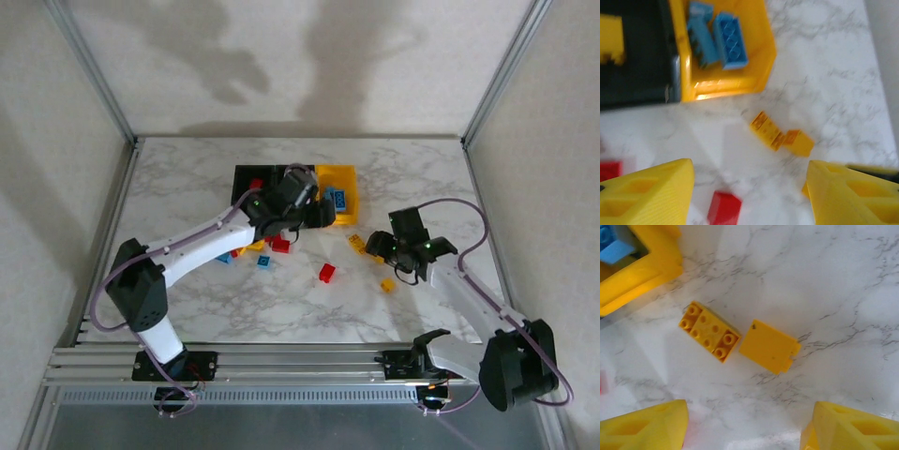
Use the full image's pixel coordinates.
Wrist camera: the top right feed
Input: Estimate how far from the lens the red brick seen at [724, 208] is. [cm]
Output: Roughly 23.0 cm.
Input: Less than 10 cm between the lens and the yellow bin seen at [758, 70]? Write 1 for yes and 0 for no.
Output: 0
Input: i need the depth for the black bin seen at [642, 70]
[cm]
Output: Close to 23.1 cm.
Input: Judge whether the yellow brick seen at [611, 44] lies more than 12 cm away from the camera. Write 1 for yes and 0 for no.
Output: 1
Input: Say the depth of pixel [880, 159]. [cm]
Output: Close to 44.1 cm.
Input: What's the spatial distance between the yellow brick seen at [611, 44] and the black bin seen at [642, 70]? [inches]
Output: About 1.7 in, straight-line.
